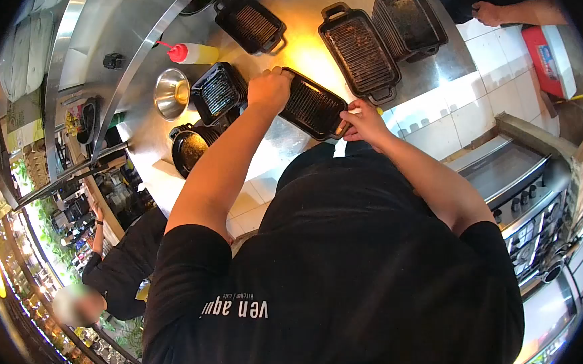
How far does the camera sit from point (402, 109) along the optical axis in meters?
1.135

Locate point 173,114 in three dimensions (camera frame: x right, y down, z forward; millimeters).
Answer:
(-424, -240, 623)

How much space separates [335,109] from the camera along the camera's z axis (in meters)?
0.539

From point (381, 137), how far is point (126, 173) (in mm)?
2127

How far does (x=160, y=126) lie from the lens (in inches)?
29.00

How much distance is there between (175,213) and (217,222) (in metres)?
0.075

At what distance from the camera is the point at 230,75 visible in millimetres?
528

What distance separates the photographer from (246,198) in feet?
5.393

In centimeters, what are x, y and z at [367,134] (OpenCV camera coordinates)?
(17.2, -10.8, 43.8)

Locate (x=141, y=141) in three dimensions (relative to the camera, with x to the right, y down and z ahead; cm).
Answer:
(-74.6, -19.8, 81.2)

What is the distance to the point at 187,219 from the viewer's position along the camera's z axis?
0.921 feet

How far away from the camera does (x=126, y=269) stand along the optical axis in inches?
35.35

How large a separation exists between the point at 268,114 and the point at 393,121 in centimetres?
103.8

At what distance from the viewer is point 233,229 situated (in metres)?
1.788

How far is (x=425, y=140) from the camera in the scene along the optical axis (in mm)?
1149

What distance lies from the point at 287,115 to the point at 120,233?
4.973 feet

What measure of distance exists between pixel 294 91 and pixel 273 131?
0.142 m
